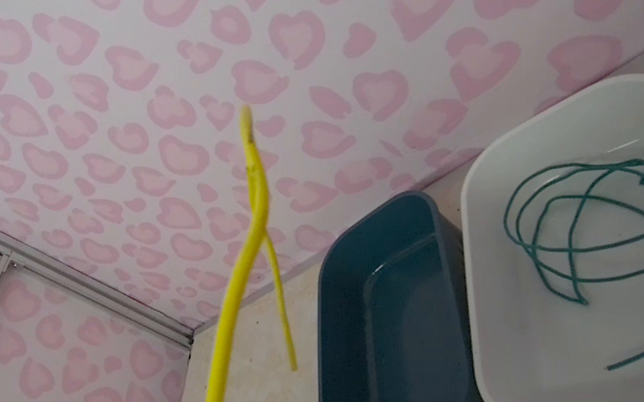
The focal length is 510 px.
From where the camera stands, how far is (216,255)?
830mm

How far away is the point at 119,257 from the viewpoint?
0.856m

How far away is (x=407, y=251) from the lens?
2.037 ft

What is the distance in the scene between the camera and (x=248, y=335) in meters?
0.816

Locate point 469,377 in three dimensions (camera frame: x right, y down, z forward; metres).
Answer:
(0.102, 0.123, 0.420)

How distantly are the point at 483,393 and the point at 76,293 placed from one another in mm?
746

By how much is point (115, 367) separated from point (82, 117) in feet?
1.593

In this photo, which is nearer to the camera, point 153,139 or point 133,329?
point 153,139

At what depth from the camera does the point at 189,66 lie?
576 millimetres

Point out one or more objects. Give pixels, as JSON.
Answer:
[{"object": "coiled green cord", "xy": [593, 222]}]

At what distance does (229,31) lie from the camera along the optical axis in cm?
54.4

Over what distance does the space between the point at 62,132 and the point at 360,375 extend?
48.2cm

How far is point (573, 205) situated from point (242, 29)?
0.342m

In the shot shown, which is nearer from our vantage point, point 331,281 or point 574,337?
point 574,337

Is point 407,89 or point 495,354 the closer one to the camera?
point 495,354

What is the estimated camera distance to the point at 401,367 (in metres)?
0.555

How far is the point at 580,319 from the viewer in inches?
17.89

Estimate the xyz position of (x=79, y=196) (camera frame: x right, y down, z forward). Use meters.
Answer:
(-0.382, -0.005, 0.747)
